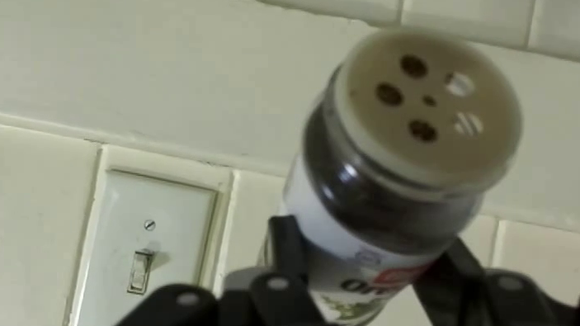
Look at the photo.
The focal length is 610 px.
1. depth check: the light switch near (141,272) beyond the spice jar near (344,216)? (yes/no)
yes
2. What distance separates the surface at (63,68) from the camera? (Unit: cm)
33 centimetres
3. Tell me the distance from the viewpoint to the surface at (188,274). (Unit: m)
0.34 metres
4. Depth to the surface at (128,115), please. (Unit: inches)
13 inches
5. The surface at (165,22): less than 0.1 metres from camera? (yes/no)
no
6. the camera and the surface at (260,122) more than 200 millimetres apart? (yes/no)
yes
